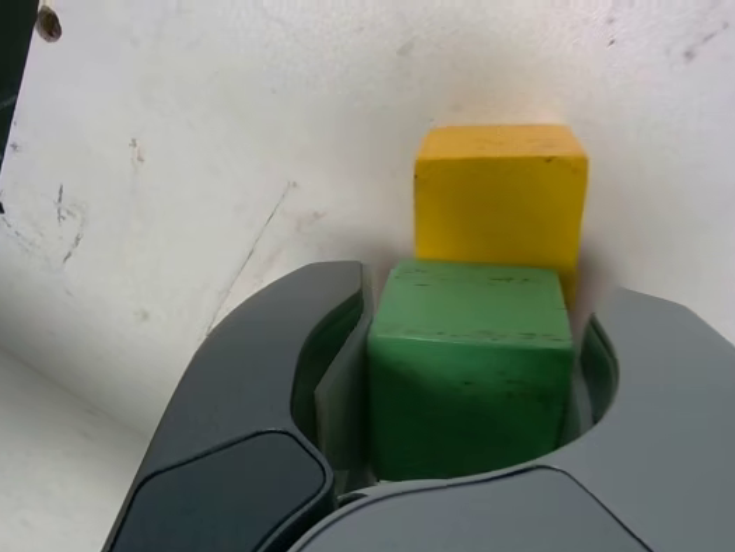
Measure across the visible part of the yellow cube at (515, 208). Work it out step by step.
Physical span ≈ 3.9 cm
Edge pixels: (414, 197), (581, 216)
Apparent span = √((581 − 414)² + (216 − 197)²) = 168 px
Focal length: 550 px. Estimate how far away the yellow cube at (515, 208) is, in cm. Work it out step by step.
Distance = focal length × physical span ÷ apparent span = 550 × 3.9 ÷ 168 = 12.8 cm
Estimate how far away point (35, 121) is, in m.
0.182
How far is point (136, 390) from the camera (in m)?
0.240
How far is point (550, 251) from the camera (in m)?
0.130
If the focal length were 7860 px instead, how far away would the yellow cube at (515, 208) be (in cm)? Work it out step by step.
Distance = focal length × physical span ÷ apparent span = 7860 × 3.9 ÷ 168 = 182.5 cm
